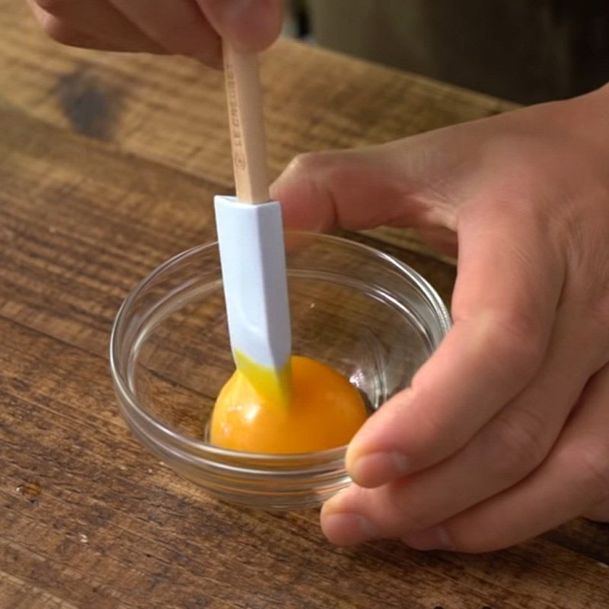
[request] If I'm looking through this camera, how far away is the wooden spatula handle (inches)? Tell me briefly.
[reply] About 16.6 in from the camera.
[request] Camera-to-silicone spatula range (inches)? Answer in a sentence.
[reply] I'd estimate 17.1 in.
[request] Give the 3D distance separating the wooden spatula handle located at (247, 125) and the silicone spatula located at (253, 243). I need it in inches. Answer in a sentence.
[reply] I'd say 1.2 in.
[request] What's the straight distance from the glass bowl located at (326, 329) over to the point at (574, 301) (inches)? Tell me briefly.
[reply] Looks like 3.2 in.
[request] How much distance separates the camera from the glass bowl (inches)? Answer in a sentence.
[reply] It's about 19.9 in away.
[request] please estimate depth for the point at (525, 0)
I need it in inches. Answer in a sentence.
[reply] It's roughly 25.7 in from the lens.
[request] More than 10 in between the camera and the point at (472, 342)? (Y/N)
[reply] Y
